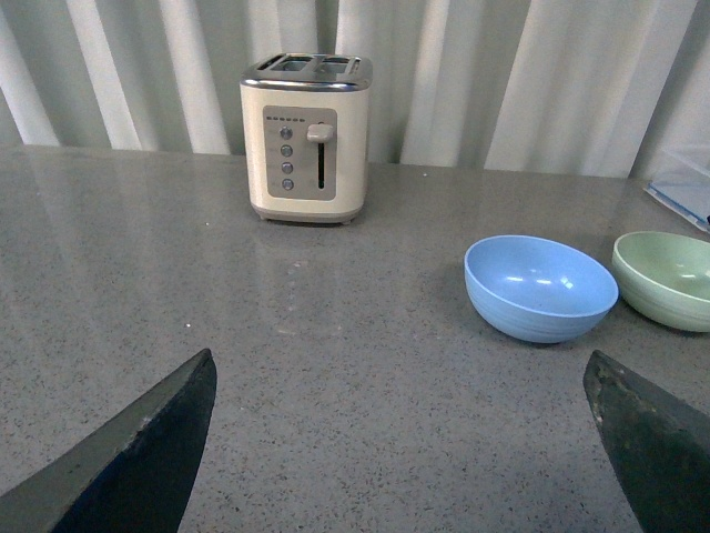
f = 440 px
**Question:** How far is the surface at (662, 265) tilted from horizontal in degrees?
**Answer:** 51 degrees

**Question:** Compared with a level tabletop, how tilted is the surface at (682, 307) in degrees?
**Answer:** 74 degrees

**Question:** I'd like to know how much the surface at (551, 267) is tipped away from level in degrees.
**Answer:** 66 degrees

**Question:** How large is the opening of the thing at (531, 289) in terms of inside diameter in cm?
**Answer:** 12.8 cm

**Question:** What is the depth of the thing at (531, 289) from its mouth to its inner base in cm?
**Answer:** 4.6 cm

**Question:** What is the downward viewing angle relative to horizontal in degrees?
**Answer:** 31 degrees

